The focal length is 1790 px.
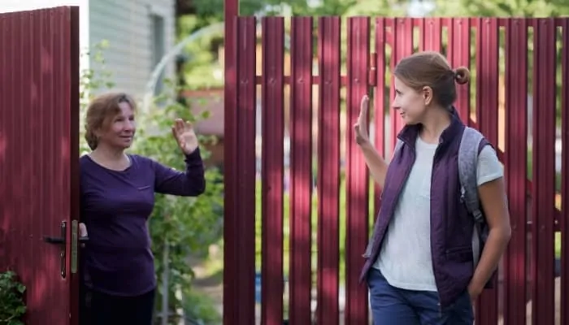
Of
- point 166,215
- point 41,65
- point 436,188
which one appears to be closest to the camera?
point 436,188

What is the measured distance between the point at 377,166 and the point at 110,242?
1658mm

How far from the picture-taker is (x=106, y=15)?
17.4 metres

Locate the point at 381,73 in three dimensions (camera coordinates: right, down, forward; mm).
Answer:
(514, -471, 9481)

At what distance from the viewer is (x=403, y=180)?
7.25 metres

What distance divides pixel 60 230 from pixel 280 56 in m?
1.63

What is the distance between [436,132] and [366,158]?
2.25 ft

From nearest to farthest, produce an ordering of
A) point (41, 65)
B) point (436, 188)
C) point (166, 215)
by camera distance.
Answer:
point (436, 188), point (41, 65), point (166, 215)

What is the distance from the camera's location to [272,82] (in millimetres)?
9488

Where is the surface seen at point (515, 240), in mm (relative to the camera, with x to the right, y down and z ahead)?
(1233, 418, 9548)

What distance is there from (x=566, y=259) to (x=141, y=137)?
16.0 ft

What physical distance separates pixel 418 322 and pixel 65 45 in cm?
243

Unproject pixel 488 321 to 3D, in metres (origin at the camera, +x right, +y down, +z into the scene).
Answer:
(1.09, 0.85, 9.57)

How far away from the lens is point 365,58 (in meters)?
9.48

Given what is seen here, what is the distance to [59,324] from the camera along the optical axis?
28.7 ft

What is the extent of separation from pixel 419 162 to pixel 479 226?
1.19 ft

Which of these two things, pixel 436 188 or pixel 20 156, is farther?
pixel 20 156

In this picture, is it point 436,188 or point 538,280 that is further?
point 538,280

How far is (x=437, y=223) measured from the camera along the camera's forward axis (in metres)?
7.04

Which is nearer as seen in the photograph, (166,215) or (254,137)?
(254,137)

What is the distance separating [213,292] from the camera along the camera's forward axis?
2045 centimetres

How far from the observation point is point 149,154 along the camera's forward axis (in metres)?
13.3

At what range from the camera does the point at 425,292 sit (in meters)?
7.13
